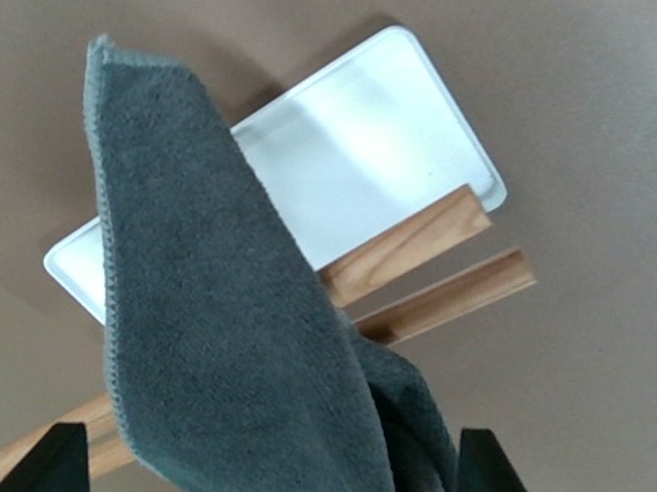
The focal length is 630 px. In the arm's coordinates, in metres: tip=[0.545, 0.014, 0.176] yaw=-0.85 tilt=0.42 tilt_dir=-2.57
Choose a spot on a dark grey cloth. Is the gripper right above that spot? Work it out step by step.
Dark grey cloth: at (252, 397)
Going straight down, the gripper lands at: (287, 370)
Error right in the picture ≈ -0.011 m
Error up in the picture ≈ -0.006 m
Picture right, in the arm's axes = (cos(yaw), sin(yaw)) = (cos(-0.85), sin(-0.85)) = (0.660, -0.751)
Picture up, in the arm's axes = (-sin(yaw), cos(yaw)) = (0.751, 0.660)
Move = error right × picture right + error up × picture up = -0.011 × (0.660, -0.751) + (-0.006) × (0.751, 0.660) = (-0.012, 0.004) m
New position = tip + move = (0.545, 0.014) + (-0.012, 0.004) = (0.533, 0.018) m
Distance to move = √((-0.012)² + 0.004²) = 0.013 m
Lined up (within 0.02 m)? 0.013 < 0.02, so yes
